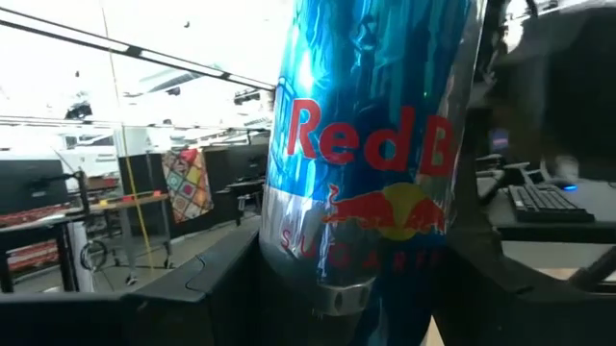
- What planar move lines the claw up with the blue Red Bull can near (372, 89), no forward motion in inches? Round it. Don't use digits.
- Zero inches to the right / two inches up.
